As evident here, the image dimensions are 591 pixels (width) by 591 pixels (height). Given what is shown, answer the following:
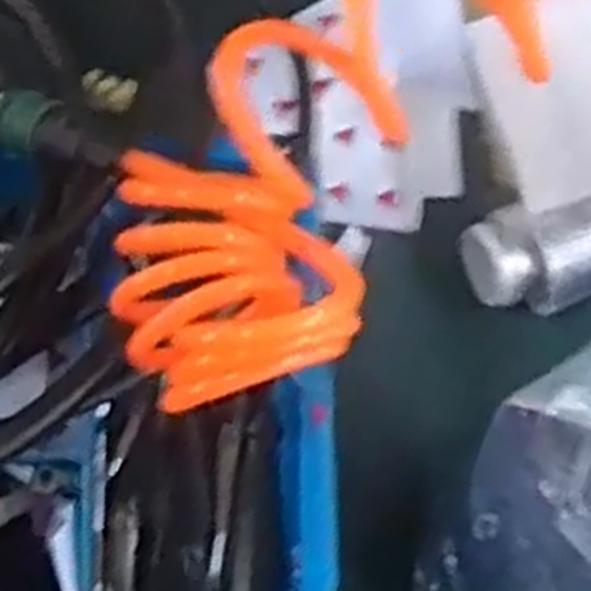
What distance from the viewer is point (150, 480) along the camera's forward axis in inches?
20.85

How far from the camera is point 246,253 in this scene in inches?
16.46

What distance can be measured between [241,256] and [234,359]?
43 millimetres

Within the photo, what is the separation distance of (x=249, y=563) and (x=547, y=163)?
0.736 feet

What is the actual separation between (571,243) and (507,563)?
15.9cm

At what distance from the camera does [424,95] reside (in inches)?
24.57

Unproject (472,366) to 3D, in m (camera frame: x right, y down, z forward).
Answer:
(0.089, 0.035, 0.623)

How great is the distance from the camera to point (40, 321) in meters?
0.497

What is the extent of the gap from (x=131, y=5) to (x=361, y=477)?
0.866 ft

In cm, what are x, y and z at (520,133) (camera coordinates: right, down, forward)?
(10.2, -7.5, 56.3)

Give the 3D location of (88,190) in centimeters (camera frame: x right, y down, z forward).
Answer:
(-8.5, -4.4, 48.8)

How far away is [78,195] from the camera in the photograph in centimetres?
48.7

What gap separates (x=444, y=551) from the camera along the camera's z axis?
524 mm

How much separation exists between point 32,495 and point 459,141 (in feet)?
0.910

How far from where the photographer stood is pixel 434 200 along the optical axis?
61.3 centimetres

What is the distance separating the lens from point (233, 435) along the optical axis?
1.723 feet

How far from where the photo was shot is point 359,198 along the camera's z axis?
1.969 ft
